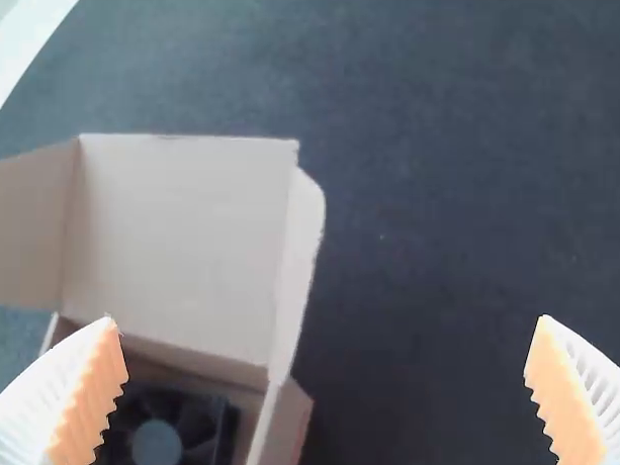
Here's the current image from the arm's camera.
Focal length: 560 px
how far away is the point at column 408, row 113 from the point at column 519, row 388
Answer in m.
0.268

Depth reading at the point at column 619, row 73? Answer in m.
0.477

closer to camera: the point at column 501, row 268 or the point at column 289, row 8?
point at column 501, row 268

